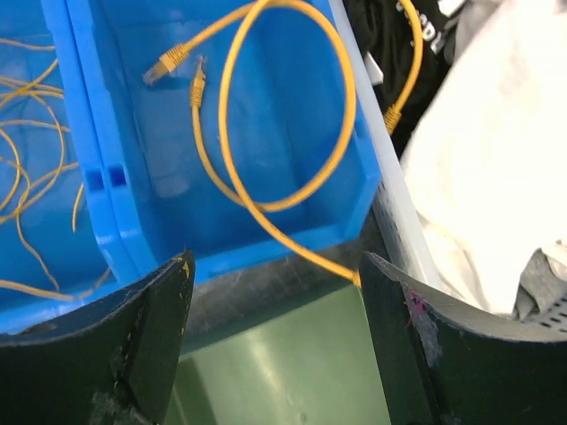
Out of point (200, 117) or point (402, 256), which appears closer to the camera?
point (402, 256)

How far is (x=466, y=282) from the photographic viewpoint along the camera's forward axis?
0.26m

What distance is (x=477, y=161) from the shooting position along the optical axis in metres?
0.23

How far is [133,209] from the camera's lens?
178mm

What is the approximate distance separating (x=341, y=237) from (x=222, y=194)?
4.30 inches

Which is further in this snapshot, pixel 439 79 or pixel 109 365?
pixel 439 79

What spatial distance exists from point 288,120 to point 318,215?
8.6cm

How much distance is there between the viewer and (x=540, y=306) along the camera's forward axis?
278 mm

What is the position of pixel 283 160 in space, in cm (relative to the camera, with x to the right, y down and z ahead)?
(0.0, -4.7, 31.6)

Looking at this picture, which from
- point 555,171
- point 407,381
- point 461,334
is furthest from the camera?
point 555,171

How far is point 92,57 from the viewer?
0.601 feet

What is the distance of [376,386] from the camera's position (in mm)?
308

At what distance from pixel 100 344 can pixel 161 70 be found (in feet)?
0.87

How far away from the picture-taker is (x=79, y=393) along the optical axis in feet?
0.21

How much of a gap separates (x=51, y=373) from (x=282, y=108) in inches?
11.05

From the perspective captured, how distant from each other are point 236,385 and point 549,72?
30.4 centimetres

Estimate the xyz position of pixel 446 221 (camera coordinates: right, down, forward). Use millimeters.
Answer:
(114, 7, 246)

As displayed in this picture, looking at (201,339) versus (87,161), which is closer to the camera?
(87,161)

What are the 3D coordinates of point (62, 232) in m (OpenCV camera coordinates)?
(-0.169, 0.015, 0.264)

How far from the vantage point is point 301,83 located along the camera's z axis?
26.2cm

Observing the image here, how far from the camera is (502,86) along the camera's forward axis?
8.52 inches

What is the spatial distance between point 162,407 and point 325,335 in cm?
21.3

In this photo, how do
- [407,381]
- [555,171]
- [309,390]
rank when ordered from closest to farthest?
1. [407,381]
2. [555,171]
3. [309,390]
